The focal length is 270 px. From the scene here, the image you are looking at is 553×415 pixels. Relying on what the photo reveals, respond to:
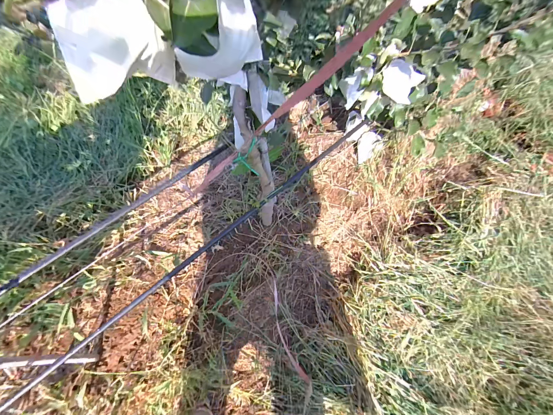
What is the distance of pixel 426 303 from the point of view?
973mm

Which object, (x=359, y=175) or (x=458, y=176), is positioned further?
(x=458, y=176)

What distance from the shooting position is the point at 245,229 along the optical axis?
101.2 cm

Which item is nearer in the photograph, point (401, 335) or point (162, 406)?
point (162, 406)

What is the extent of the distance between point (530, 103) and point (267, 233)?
132.1cm

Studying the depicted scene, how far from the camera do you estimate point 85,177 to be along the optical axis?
4.048 ft

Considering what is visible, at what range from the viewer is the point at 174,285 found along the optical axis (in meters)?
0.90

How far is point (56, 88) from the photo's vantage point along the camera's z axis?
4.410 ft

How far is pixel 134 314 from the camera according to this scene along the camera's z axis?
877 millimetres

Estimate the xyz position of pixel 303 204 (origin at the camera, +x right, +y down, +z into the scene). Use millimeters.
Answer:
(104, -10, 1040)

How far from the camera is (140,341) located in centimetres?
83.7

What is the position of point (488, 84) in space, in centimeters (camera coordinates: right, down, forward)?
(105.8, -61.6, 136.9)

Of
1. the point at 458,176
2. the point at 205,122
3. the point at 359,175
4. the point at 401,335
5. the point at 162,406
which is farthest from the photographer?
the point at 205,122

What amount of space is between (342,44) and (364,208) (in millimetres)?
641

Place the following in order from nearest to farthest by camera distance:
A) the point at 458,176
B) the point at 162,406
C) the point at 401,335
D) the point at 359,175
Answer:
the point at 162,406 < the point at 401,335 < the point at 359,175 < the point at 458,176

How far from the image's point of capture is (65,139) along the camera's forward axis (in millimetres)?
1298

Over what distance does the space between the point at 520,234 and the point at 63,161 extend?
196.2cm

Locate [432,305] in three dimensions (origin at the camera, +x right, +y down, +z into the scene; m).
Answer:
(0.550, 0.346, 0.967)

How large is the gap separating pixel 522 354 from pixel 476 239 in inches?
14.81

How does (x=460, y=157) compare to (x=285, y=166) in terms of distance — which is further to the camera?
(x=460, y=157)

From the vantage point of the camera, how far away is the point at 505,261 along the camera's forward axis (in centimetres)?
101.5

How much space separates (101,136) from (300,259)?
1.15 meters

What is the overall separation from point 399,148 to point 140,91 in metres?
1.27
